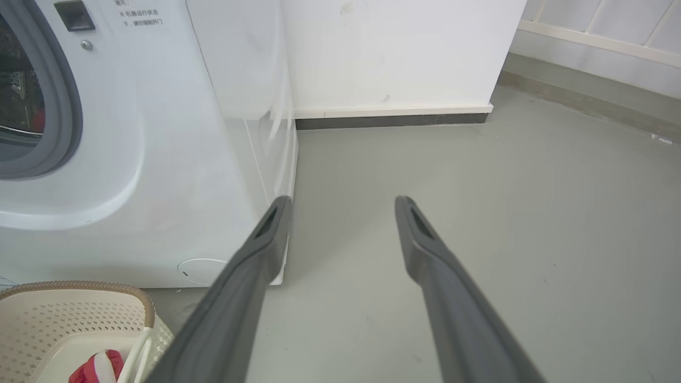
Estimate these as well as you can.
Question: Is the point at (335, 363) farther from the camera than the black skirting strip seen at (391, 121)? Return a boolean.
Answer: False

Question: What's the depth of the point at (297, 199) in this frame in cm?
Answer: Roughly 71.7 centimeters.

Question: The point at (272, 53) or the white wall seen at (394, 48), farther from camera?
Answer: The white wall seen at (394, 48), I'd say.

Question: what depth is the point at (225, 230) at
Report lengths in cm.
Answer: I'd estimate 37.6 centimeters.

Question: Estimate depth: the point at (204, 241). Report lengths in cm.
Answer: 39.3 centimeters.

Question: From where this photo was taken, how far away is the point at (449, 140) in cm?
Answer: Close to 88.7 centimeters.

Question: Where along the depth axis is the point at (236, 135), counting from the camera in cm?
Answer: It's about 28.7 centimeters away.

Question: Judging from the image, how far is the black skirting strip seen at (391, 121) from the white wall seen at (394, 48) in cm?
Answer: ~24.3 centimeters

